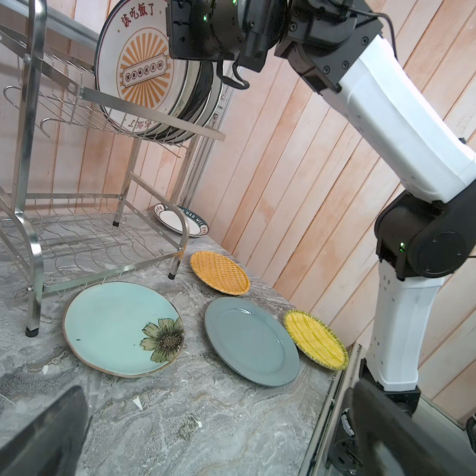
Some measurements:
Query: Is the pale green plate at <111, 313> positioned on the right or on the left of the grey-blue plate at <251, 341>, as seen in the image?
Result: left
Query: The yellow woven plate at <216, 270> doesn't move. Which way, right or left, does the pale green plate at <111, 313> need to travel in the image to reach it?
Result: right
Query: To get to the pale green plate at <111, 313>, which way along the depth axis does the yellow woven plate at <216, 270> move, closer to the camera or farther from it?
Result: closer
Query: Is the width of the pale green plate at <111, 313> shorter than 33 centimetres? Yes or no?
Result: yes
